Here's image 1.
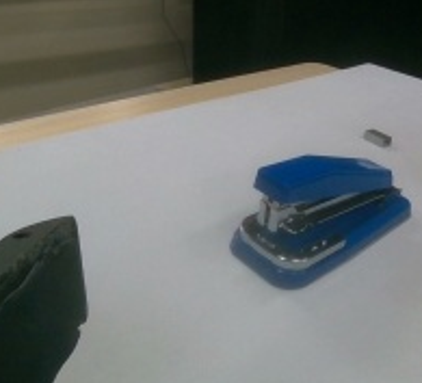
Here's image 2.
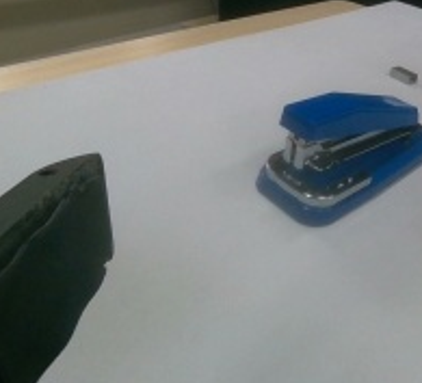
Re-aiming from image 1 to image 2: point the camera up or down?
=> down
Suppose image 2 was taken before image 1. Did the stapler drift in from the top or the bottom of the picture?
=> the top
